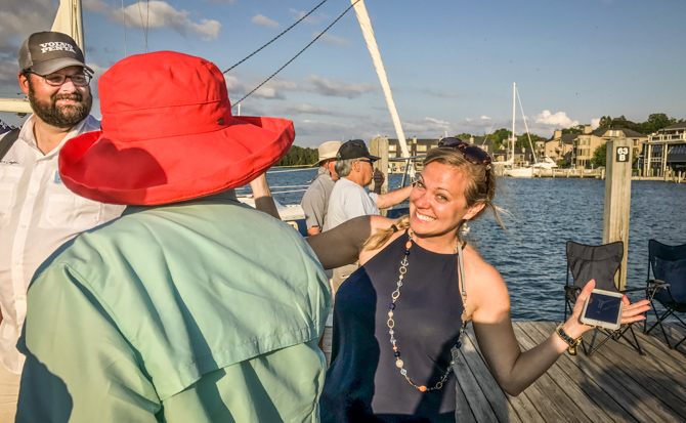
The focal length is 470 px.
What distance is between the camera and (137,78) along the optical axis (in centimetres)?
94

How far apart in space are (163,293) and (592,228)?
32.9 metres

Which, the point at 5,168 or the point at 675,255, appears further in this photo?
the point at 675,255

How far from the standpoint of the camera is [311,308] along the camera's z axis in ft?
3.43

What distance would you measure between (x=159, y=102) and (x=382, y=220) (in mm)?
1563

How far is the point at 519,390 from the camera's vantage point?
6.42 ft

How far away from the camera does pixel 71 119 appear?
6.92 ft

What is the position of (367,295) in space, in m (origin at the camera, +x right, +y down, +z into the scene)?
(0.10, 0.35, 2.00)

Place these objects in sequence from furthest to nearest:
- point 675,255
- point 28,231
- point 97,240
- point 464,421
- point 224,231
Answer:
point 675,255, point 464,421, point 28,231, point 224,231, point 97,240

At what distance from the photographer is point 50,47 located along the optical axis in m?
2.06

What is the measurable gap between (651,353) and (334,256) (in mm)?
4354

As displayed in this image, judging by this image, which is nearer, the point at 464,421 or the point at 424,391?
the point at 424,391

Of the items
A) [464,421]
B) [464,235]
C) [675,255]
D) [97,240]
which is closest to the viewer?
[97,240]

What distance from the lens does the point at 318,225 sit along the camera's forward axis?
5621 mm

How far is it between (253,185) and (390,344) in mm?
839

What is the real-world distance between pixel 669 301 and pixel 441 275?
16.3 feet

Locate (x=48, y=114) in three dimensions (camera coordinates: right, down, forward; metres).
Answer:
(-1.29, -0.43, 2.07)

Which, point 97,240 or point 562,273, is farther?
point 562,273

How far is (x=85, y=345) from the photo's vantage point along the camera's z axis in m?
0.69

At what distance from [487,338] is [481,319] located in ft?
0.28

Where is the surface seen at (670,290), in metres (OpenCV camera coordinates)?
(4.02, 0.97, 5.83)

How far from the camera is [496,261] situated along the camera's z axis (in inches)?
707

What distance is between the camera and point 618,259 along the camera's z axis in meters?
6.25
